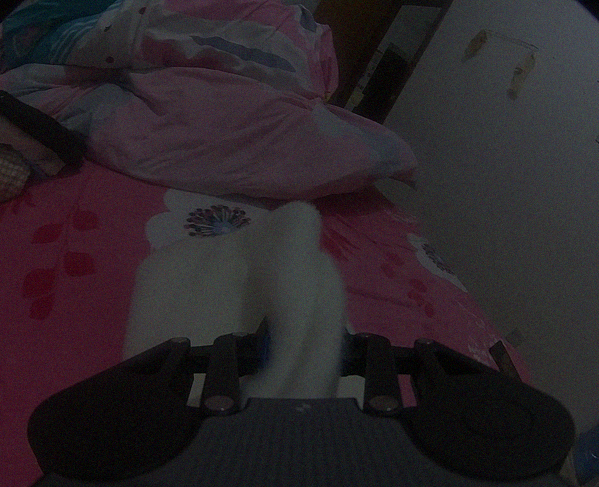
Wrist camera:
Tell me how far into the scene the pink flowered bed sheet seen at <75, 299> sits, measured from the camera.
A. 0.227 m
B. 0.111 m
A
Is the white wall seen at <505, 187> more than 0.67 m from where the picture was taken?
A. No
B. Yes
B
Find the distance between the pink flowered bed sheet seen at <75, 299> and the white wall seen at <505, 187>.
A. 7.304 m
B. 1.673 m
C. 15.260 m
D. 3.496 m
B
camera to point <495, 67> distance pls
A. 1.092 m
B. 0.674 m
A
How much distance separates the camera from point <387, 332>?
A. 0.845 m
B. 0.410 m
B
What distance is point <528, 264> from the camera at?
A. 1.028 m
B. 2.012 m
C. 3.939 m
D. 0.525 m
A
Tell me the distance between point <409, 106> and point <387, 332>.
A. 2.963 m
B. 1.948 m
B
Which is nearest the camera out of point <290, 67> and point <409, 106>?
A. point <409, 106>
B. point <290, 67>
B
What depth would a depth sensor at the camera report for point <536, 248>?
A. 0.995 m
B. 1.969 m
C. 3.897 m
A
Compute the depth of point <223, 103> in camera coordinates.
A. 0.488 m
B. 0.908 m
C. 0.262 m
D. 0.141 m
A
